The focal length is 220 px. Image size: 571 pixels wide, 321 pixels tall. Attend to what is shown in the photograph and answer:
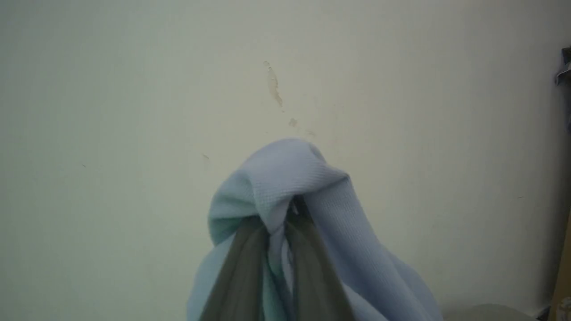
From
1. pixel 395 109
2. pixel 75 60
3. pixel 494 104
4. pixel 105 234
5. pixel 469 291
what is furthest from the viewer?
pixel 469 291

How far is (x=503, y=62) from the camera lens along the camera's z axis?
0.515 meters

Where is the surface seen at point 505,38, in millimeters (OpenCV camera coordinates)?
(547, -290, 509)

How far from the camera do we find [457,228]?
55.0cm

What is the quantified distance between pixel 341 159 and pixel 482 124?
393 millimetres

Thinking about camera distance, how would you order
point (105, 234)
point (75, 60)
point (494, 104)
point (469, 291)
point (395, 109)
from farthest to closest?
point (469, 291)
point (494, 104)
point (395, 109)
point (105, 234)
point (75, 60)

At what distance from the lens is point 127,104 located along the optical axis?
1.224 ft

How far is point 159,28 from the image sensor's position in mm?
371

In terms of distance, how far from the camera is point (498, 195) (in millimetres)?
577

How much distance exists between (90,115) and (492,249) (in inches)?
39.20

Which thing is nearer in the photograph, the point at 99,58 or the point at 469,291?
the point at 99,58

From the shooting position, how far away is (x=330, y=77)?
0.440m

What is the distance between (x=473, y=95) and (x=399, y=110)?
0.214 m

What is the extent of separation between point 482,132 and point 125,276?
2.811 feet

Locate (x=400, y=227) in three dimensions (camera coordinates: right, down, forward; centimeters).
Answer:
(27.0, 16.8, 50.8)

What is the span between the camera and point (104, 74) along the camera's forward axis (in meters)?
0.361

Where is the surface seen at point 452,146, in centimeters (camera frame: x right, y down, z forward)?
(41.1, -2.1, 52.7)

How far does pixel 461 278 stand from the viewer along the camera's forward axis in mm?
570

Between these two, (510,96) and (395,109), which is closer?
(395,109)

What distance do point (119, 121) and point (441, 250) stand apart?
76.5cm

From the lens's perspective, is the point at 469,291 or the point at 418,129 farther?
the point at 469,291

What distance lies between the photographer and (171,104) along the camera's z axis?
386 millimetres

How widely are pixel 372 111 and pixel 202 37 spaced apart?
36.0 centimetres
